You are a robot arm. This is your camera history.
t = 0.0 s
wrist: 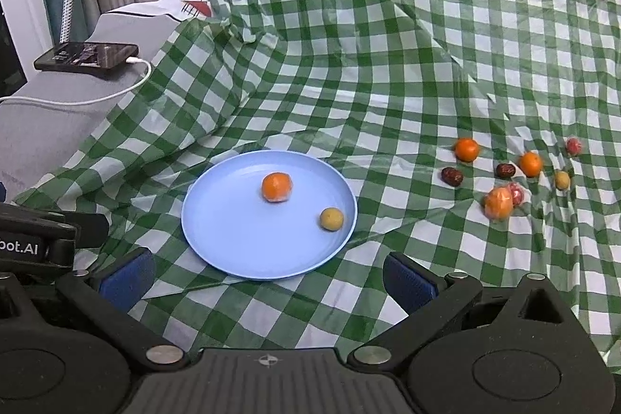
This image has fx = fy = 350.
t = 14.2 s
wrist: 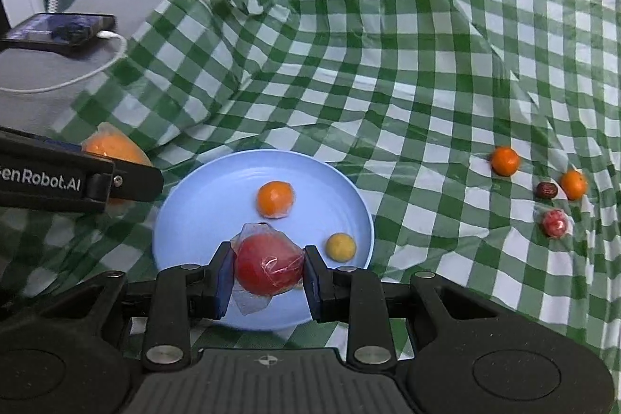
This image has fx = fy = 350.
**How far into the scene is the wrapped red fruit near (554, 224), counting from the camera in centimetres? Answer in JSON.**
{"value_cm": 28.4}

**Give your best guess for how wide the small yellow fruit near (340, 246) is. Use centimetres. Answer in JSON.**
{"value_cm": 2.8}

